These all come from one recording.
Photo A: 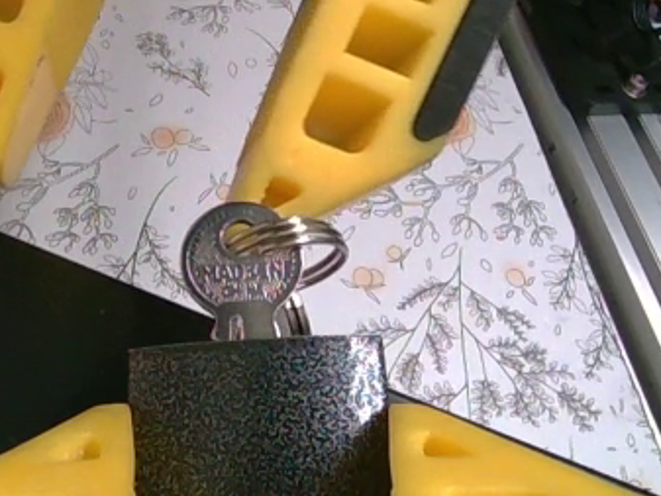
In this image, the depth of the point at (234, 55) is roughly 40 cm.
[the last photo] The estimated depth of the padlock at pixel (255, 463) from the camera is 9 cm.
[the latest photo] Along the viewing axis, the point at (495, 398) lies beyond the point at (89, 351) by 21 cm.
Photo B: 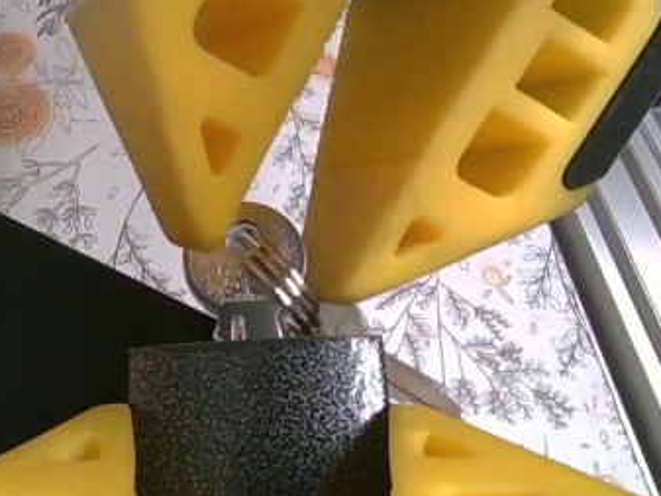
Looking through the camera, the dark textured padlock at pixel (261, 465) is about 9 cm away.
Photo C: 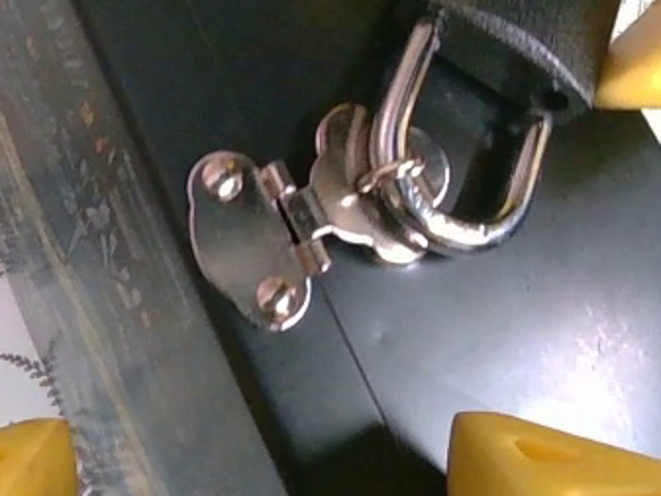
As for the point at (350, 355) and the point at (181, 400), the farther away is the point at (181, 400).
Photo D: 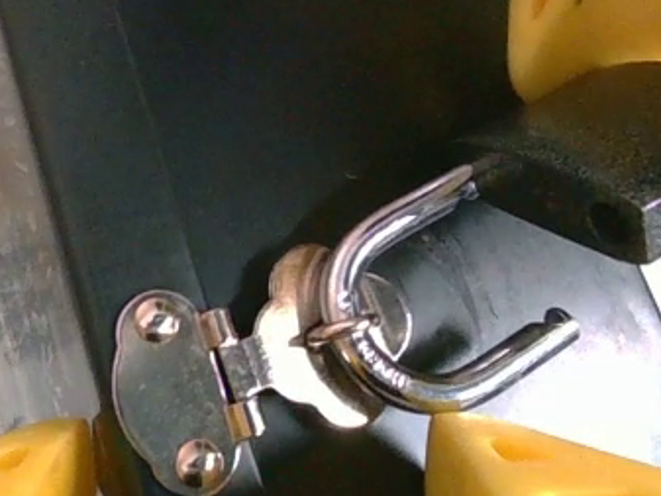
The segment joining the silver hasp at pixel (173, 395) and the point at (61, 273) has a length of 2 cm.
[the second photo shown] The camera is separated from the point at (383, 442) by 9 cm.
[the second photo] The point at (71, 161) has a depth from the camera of 34 cm.
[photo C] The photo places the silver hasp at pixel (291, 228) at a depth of 10 cm.
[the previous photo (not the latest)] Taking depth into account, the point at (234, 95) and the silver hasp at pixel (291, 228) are 2 cm apart.
